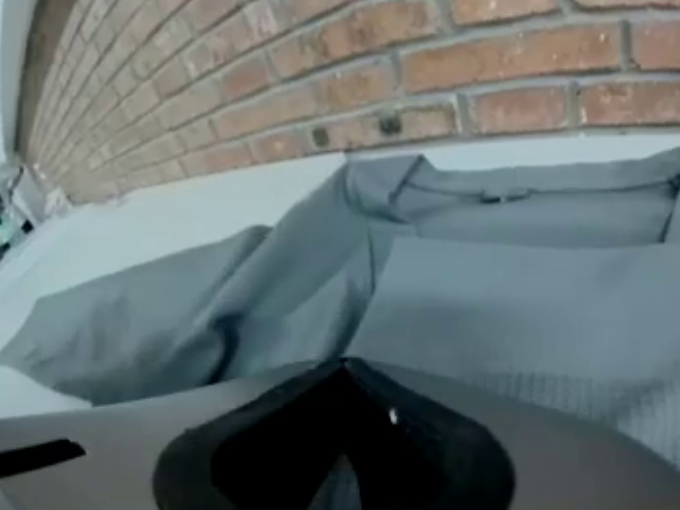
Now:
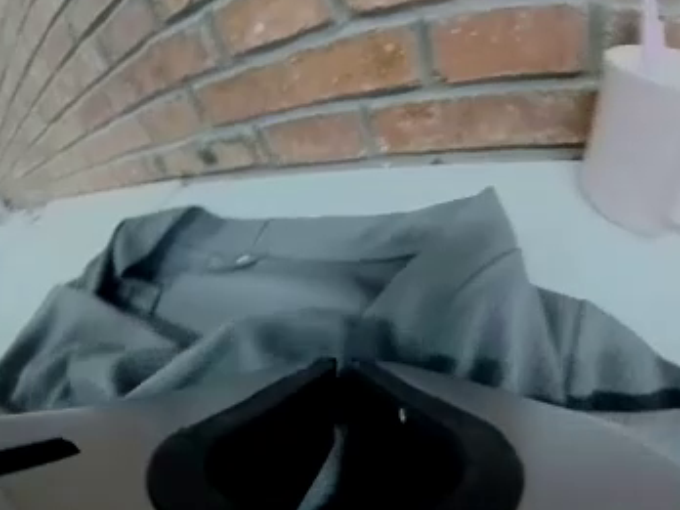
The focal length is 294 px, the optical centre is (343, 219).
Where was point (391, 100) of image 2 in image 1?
[596, 79]
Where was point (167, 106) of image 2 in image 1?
[357, 71]
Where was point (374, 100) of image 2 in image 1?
[582, 78]
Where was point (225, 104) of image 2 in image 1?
[434, 71]
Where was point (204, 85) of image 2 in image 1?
[413, 51]
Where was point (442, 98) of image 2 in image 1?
[634, 81]
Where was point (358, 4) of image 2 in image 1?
[582, 1]
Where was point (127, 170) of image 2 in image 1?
[266, 146]
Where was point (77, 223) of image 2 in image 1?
[197, 198]
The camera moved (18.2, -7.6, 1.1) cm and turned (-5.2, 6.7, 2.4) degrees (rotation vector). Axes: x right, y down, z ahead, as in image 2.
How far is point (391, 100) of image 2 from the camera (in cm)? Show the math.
Match in image 1: (596, 79)
Lens distortion: too large to triangulate
Depth by eye: about 22.8 cm
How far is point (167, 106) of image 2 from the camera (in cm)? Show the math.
Match in image 1: (357, 71)
Lens distortion: too large to triangulate
Depth by eye: about 31.4 cm
